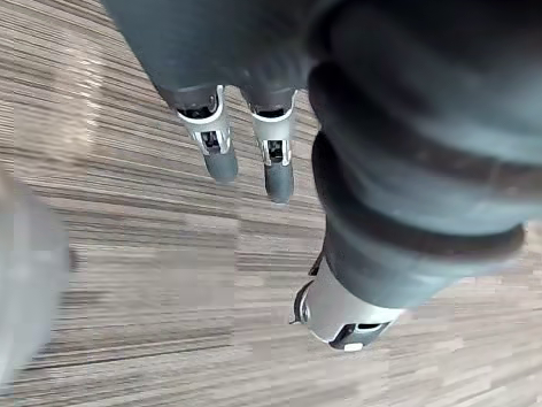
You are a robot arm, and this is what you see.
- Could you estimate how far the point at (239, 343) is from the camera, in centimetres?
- 64.2 centimetres
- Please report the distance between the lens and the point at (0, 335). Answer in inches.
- 8.5 inches
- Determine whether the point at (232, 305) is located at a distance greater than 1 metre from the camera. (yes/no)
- No
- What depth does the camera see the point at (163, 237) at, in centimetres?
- 59.4 centimetres
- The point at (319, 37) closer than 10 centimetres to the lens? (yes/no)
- Yes
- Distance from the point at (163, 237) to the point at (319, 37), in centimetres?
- 56.3 centimetres
